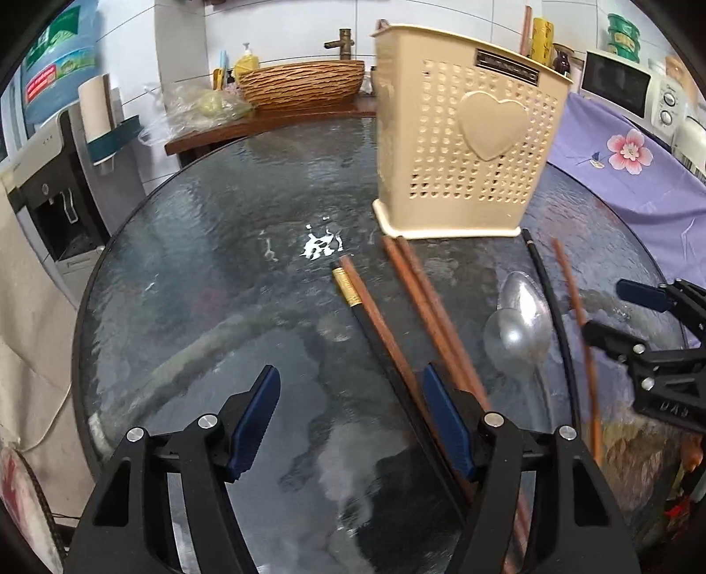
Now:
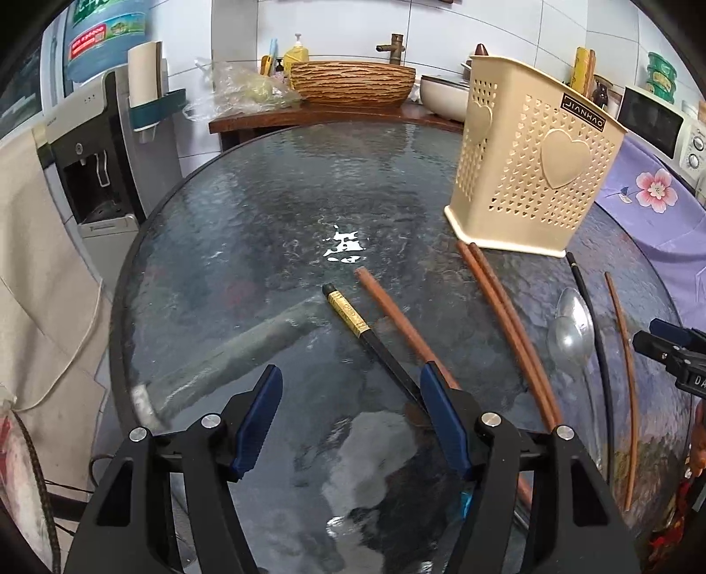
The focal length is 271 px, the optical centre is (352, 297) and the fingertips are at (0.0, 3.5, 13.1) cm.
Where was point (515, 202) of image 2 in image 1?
[442, 184]
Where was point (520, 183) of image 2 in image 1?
[442, 162]
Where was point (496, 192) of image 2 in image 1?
[414, 176]
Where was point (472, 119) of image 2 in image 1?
[380, 100]
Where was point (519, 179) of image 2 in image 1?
[440, 157]
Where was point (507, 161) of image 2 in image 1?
[419, 140]
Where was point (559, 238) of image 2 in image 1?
[510, 215]
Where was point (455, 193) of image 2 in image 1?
[379, 184]
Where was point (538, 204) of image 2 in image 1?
[471, 181]
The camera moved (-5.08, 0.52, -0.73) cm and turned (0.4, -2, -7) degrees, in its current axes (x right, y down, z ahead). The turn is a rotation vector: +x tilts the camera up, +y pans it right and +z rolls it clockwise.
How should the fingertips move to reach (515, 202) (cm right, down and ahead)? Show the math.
Same point in image 1: (442, 184)
Lens distortion: too large to triangulate
Depth ≈ 17.7 cm
Right of the camera ≈ 12.9 cm
Down from the camera ≈ -7.5 cm
From the fingertips = (right, down, depth) − fingertips = (12.9, -7.5, 17.7) − (0.0, 3.5, 13.1) = (12.9, -11.0, 4.6) cm
Between the fingers? no
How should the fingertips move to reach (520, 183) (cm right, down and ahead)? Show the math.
Same point in image 1: (442, 162)
Lens distortion: too large to triangulate
Depth ≈ 16.2 cm
Right of the camera ≈ 12.6 cm
Down from the camera ≈ -8.5 cm
From the fingertips = (right, down, depth) − fingertips = (12.6, -8.5, 16.2) − (0.0, 3.5, 13.1) = (12.6, -12.0, 3.1) cm
Between the fingers? no
